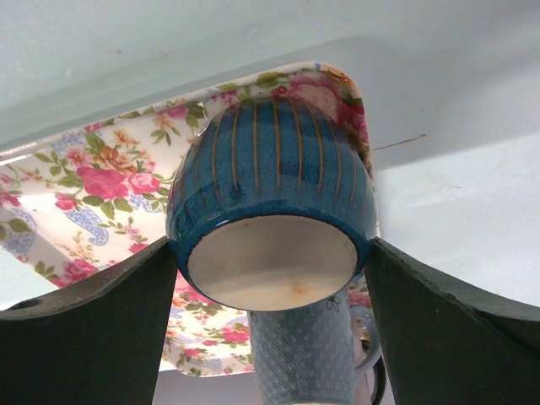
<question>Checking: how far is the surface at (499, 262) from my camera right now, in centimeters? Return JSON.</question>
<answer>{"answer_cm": 23.6}</answer>
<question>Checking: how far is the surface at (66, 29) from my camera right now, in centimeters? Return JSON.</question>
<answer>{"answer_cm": 12.4}</answer>
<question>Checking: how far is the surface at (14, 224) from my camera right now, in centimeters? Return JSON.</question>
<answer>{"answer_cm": 19.2}</answer>
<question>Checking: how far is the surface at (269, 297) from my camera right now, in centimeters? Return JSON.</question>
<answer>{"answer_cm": 13.6}</answer>
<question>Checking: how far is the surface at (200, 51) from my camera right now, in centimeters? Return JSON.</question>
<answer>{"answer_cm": 13.0}</answer>
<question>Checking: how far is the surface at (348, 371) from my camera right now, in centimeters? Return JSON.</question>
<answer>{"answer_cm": 17.7}</answer>
